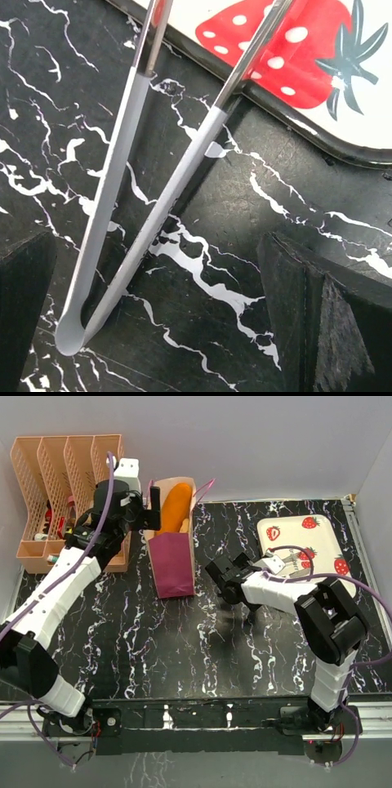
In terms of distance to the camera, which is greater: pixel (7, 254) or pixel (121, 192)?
pixel (121, 192)
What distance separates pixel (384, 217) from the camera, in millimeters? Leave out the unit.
166
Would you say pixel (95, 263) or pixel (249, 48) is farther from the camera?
pixel (95, 263)
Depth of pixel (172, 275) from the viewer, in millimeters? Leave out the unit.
188
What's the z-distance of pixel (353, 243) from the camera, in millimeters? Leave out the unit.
168
